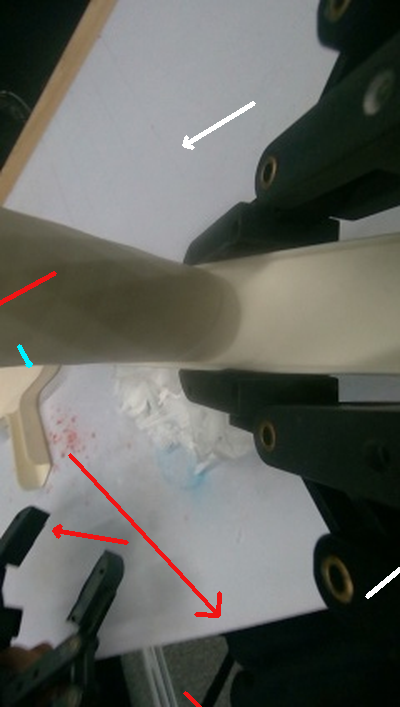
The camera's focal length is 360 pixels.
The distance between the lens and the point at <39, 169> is 40.6 cm.
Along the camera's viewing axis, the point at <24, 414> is 35.0 cm out.
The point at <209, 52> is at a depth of 25.9 cm.
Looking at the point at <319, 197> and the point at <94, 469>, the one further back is the point at <94, 469>.
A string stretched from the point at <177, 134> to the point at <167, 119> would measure 2.1 cm.
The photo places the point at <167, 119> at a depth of 28.0 cm.
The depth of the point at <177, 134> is 27.2 cm.
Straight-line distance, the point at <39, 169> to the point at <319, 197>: 43.1 cm.
